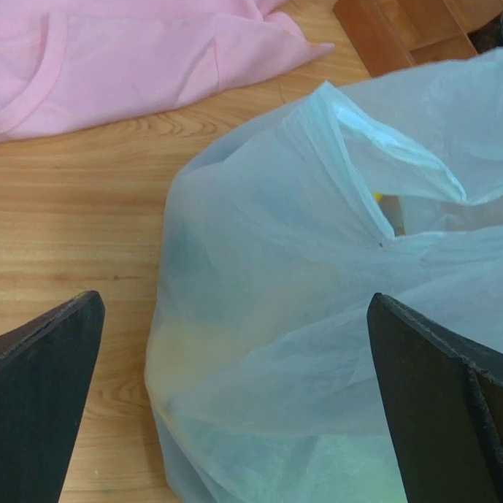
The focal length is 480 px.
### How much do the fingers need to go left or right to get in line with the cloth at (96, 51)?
Around 11.3 cm left.

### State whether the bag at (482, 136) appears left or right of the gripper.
Right!

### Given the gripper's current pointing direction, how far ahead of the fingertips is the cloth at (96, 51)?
Approx. 27.2 cm.

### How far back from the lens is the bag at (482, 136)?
The depth is 23.9 cm.

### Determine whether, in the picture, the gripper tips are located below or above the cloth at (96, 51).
In the picture, the gripper tips are below the cloth at (96, 51).

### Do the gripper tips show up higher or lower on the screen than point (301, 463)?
In the shot, the gripper tips appear higher than point (301, 463).

